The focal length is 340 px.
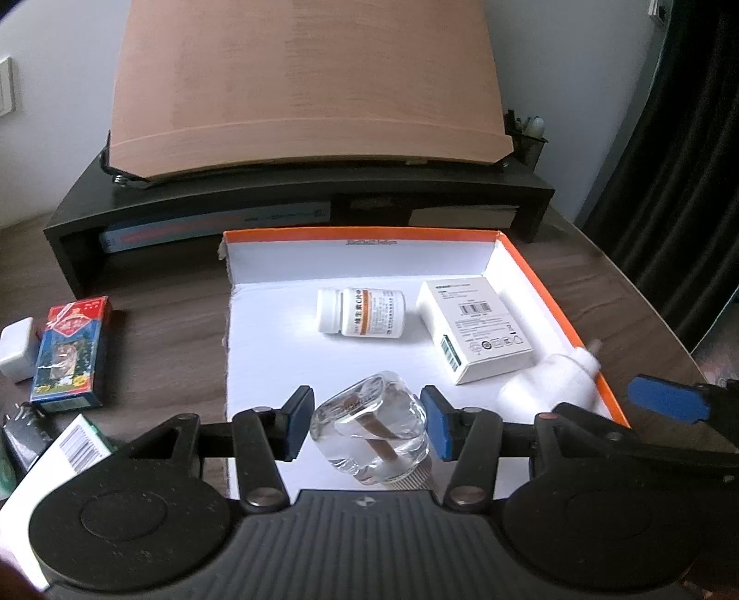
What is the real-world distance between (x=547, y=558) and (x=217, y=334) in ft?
0.74

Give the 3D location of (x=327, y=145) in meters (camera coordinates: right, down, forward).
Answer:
(-0.031, -0.131, 0.244)

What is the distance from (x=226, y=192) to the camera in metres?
0.22

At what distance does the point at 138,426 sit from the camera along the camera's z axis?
0.545ft

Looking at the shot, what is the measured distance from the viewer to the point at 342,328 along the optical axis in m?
0.22

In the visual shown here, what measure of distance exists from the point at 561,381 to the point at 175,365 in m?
0.23

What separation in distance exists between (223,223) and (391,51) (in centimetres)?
22.7

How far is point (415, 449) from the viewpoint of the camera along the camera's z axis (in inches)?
4.75

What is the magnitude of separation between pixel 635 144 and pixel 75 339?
90.4 centimetres

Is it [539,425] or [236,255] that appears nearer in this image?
[539,425]

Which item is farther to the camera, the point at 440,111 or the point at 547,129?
the point at 547,129

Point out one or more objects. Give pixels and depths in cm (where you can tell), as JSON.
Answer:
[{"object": "clear glass bottle", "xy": [369, 429]}, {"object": "white pill bottle", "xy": [360, 311], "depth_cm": 21.3}, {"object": "orange-rimmed white tray", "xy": [530, 273], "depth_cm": 24.1}, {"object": "cardboard sheet", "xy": [305, 87], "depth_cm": 23.8}, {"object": "black monitor riser", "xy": [299, 193], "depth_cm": 23.9}, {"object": "white adapter", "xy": [17, 349]}]

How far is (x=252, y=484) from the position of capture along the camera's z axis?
0.06m

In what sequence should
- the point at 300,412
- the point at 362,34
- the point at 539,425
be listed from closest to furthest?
the point at 539,425, the point at 300,412, the point at 362,34

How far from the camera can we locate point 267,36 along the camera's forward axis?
214 mm

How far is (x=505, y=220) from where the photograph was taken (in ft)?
1.21

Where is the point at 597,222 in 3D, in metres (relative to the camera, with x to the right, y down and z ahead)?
(0.526, -0.212, 0.643)

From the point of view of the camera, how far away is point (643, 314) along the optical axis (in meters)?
0.32
